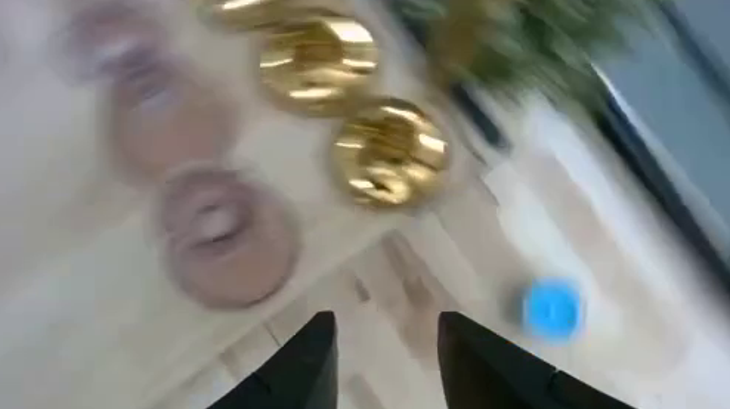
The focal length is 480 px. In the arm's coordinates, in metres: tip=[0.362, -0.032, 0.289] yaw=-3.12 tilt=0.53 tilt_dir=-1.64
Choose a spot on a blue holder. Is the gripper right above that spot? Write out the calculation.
Blue holder: at (551, 309)
Spot straight below the gripper: (357, 339)
Offset right in the picture ≈ 0.168 m
Offset up in the picture ≈ 0.024 m
Picture right, in the arm's axes = (cos(yaw), sin(yaw)) = (cos(-3.12), sin(-3.12)) = (-1.000, -0.022)
Picture up, in the arm's axes = (-sin(yaw), cos(yaw)) = (0.022, -1.000)
Move = offset right × picture right + offset up × picture up = 0.168 × (-1.000, -0.022) + 0.024 × (0.022, -1.000) = (-0.167, -0.028) m
Goal = tip + move = (0.362, -0.032) + (-0.167, -0.028) = (0.195, -0.060) m
Distance to move = √((-0.167)² + (-0.028)²) = 0.169 m
Lined up (within 0.02 m)? 0.169 ≥ 0.02, so no
